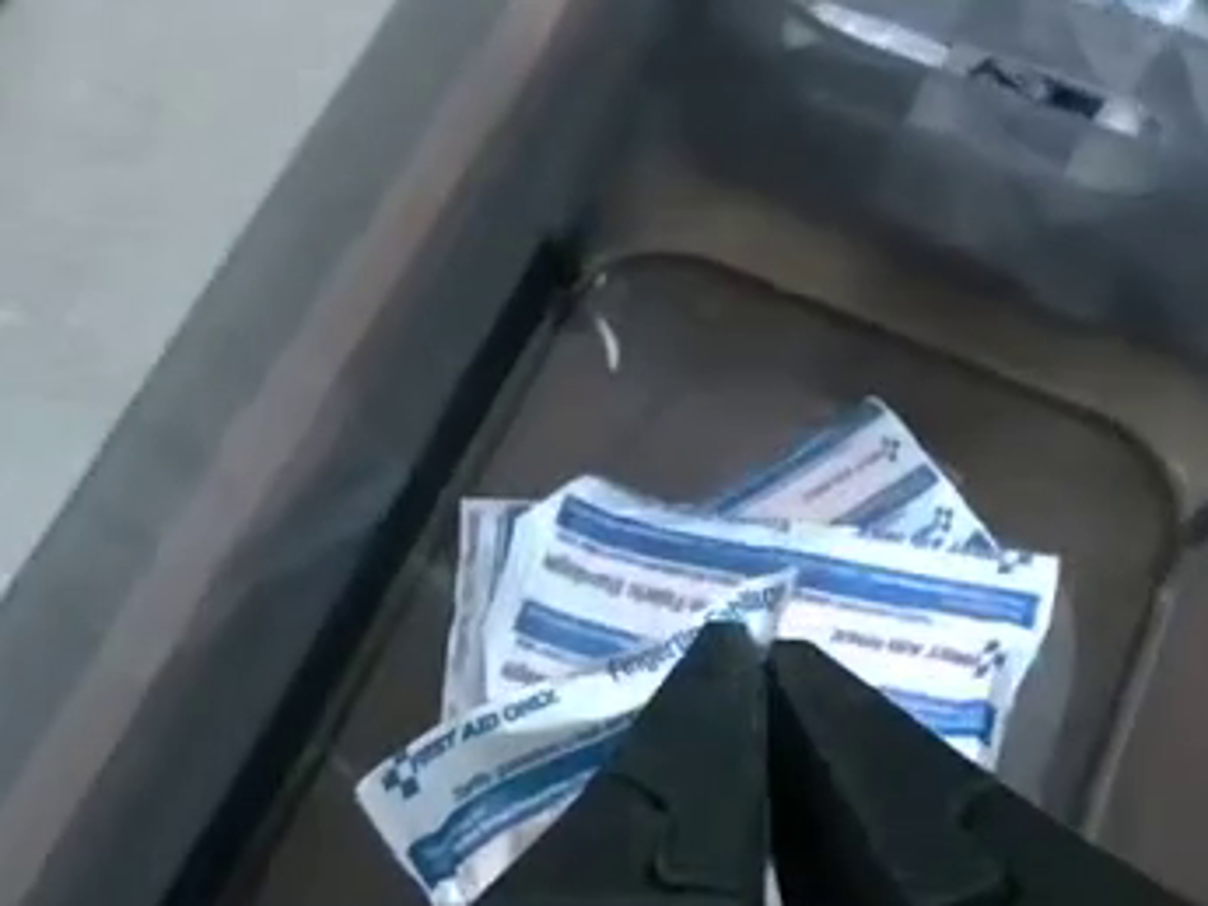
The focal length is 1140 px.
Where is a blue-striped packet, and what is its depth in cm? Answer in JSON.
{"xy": [929, 617], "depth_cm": 17.6}
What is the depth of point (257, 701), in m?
0.177
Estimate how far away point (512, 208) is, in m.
0.183
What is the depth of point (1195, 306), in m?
0.193
